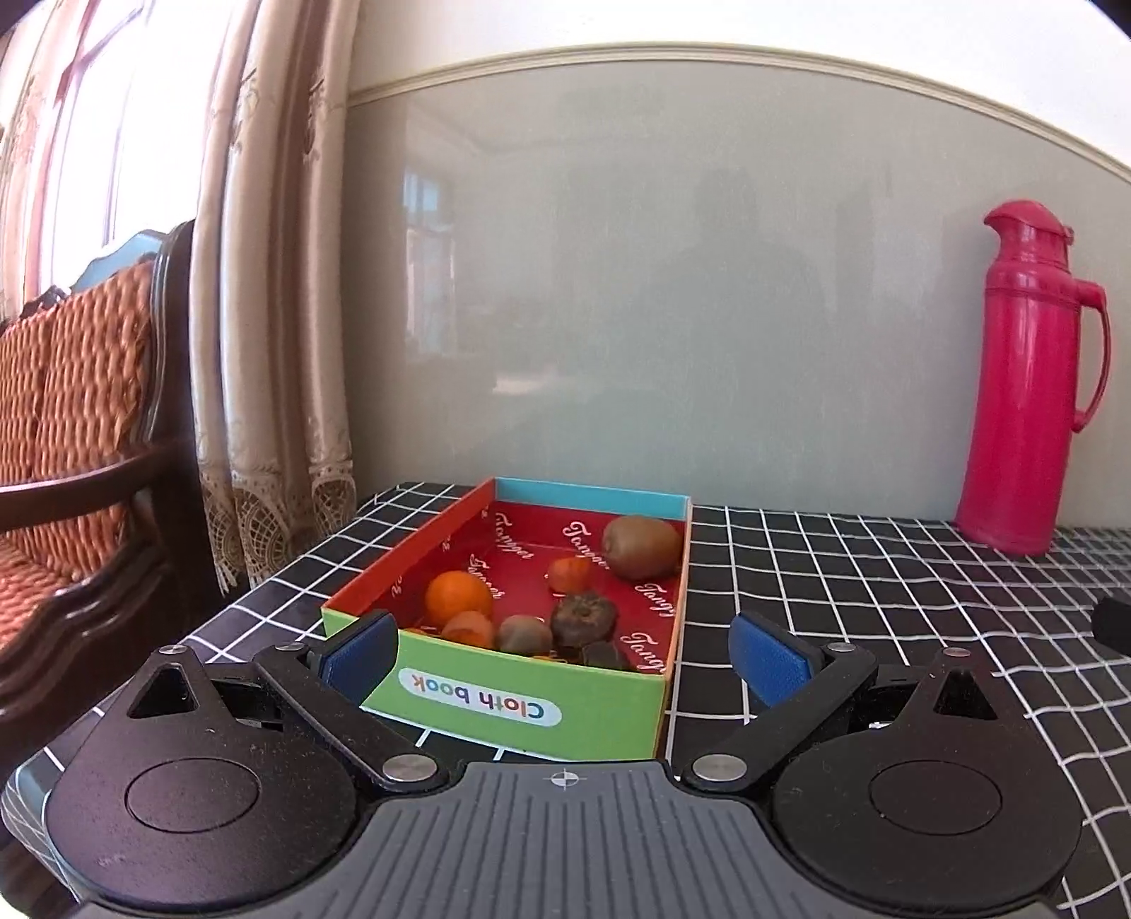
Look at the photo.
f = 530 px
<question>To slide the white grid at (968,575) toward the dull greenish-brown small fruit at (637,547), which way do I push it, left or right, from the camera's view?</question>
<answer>Left</answer>
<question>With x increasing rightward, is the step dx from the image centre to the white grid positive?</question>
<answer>Yes</answer>
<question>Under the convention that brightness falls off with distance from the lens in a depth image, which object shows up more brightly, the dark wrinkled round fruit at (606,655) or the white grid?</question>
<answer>The dark wrinkled round fruit</answer>
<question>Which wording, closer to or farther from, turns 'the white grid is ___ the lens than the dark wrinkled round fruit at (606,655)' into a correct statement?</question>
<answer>Farther from</answer>
